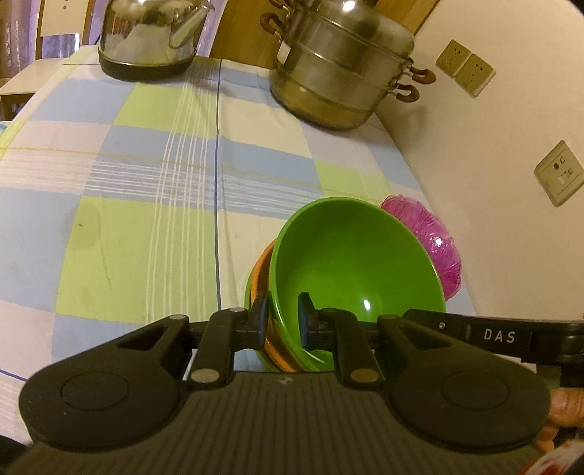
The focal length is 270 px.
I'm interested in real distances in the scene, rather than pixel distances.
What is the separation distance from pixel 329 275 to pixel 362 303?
0.04 m

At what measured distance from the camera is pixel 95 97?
359 mm

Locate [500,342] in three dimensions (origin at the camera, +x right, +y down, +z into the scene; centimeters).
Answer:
(12.7, 6.5, 11.3)

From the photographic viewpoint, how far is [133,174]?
1.034ft

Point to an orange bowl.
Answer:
(261,267)

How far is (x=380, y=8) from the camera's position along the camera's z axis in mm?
510

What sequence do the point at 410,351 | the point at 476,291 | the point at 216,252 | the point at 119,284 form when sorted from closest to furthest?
the point at 410,351, the point at 119,284, the point at 216,252, the point at 476,291

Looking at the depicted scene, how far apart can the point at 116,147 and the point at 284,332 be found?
1.166 ft

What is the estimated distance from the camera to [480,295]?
16.73 inches

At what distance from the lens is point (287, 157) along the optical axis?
45.1 cm

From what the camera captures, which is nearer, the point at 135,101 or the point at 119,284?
the point at 119,284

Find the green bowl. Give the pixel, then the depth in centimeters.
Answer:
(377,262), 23.0 centimeters

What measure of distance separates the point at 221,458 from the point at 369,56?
1.787ft

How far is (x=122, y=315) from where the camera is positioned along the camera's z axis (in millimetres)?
224

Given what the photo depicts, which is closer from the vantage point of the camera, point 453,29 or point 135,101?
point 135,101

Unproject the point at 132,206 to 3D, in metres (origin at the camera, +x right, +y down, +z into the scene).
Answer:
(-0.185, -0.031, 0.291)

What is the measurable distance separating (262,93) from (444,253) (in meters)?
0.49

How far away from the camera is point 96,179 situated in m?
0.29

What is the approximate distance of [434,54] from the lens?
531mm
